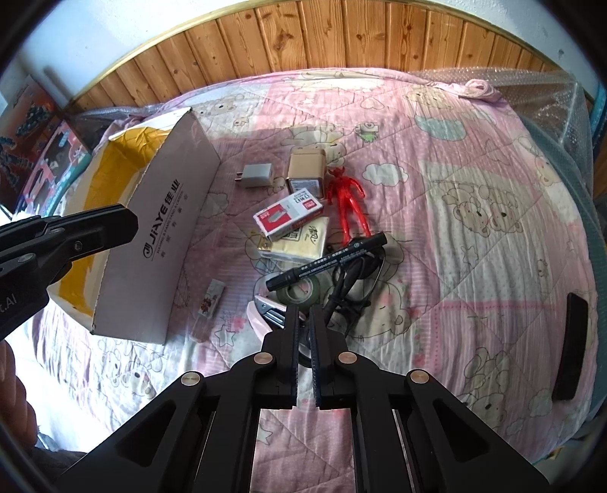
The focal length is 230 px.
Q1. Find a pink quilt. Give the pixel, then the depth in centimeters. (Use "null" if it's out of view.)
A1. [474, 182], 27.7 cm

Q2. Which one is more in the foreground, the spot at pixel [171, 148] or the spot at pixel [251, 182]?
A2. The spot at pixel [171, 148] is the nearer one.

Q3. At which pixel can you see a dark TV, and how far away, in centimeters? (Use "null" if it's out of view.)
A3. null

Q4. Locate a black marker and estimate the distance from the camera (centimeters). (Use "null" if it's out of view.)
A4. [328, 262], 23.9 cm

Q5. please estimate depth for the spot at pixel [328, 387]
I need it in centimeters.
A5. Roughly 6.9 cm from the viewpoint.

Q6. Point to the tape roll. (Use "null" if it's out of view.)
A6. [300, 294]

